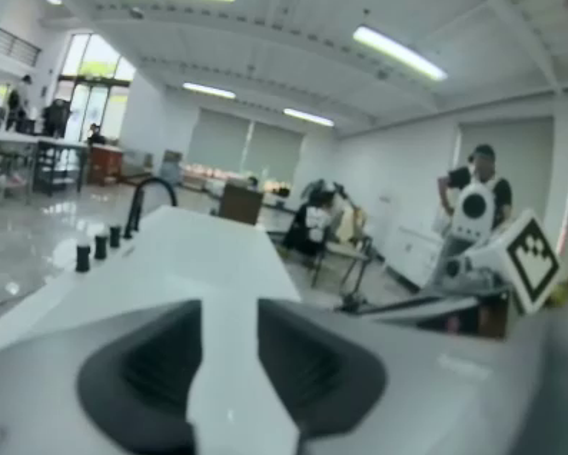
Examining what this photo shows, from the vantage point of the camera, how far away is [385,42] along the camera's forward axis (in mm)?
1653

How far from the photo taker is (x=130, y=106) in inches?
142.02

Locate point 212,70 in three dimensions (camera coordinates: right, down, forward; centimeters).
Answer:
(-132.4, -321.3, 353.3)

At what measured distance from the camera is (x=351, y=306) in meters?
1.86

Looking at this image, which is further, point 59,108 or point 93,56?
point 93,56

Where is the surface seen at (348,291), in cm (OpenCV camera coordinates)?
(73.3, 71.7, 249.0)

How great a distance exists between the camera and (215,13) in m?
1.79

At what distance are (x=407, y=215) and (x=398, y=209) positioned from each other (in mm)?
233

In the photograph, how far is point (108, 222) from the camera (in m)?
1.96

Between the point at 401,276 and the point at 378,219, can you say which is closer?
the point at 401,276

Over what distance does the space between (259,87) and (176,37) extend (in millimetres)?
1930

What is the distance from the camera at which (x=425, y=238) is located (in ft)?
9.23

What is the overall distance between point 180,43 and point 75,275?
13.068 ft

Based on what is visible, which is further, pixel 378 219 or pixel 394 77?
pixel 378 219

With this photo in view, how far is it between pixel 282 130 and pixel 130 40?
12.104 ft

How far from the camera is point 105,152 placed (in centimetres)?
283.2

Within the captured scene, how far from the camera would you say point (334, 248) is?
7.467ft
